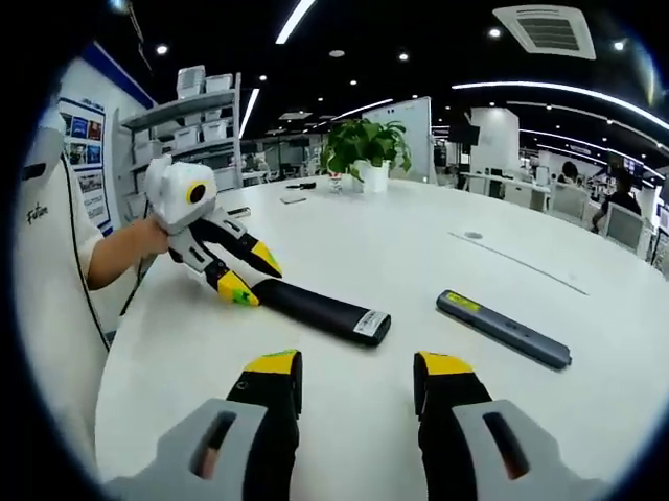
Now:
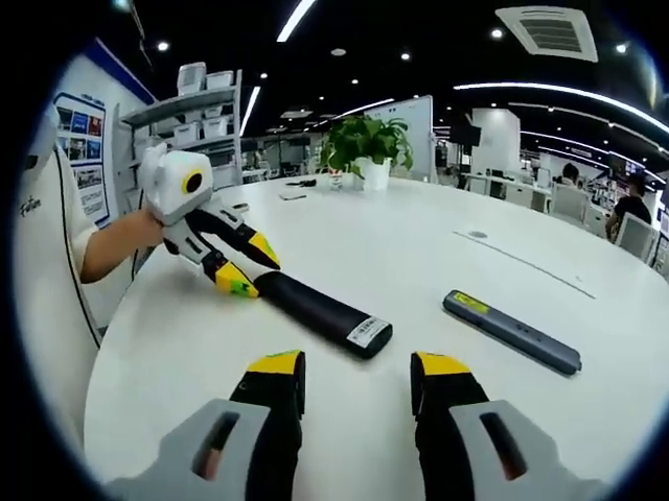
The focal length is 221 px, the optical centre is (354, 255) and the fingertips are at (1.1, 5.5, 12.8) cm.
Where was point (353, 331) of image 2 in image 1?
[358, 324]
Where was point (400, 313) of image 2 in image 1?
[396, 311]
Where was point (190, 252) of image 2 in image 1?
[193, 261]
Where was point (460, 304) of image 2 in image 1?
[452, 303]
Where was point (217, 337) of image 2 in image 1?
[222, 342]
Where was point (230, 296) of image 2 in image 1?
[232, 304]
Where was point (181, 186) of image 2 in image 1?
[185, 196]
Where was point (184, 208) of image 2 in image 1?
[188, 217]
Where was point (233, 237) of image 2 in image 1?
[236, 246]
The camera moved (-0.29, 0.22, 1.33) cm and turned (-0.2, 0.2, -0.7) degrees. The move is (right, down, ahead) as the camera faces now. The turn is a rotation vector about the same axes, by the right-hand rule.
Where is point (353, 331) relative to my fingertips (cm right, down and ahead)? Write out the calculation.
Match in image 1: (358, 324)
Lens distortion: small
Corrected for the turn = (358, 324) rotated by (0.2, -0.2, 0.7) degrees = (356, 323)
Parallax in y = 323 - 331 = -8 px, too small to triangulate
Estimated depth ≈ 14.8 cm
Right of the camera ≈ 0.0 cm
Down from the camera ≈ 5.3 cm
From the fingertips = (right, down, depth) - fingertips = (0.0, 5.3, 14.8) - (1.1, 5.5, 12.8) = (-1.1, -0.2, 2.0) cm
If I closed now, would that point be between the fingertips? no
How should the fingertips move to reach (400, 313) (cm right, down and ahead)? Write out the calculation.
Match in image 1: (396, 311)
Lens distortion: small
Corrected for the turn = (396, 311) rotated by (0.2, -0.2, 0.7) degrees = (394, 311)
Parallax in x = 394 - 400 = -6 px, too small to triangulate
Estimated depth ≈ 18.8 cm
Right of the camera ≈ 4.1 cm
Down from the camera ≈ 5.1 cm
From the fingertips = (right, down, depth) - fingertips = (4.1, 5.1, 18.8) - (1.1, 5.5, 12.8) = (3.0, -0.4, 6.0) cm
If I closed now, would that point be between the fingertips? no
